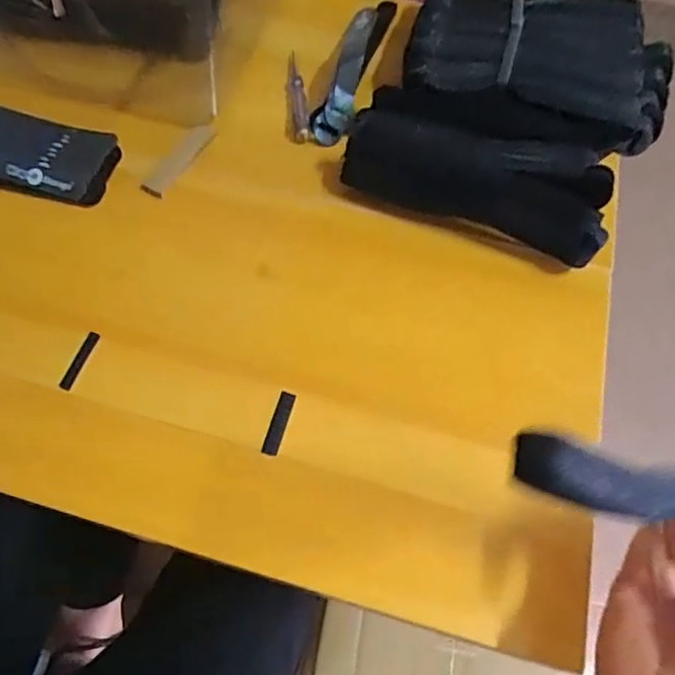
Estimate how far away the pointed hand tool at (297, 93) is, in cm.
54.4
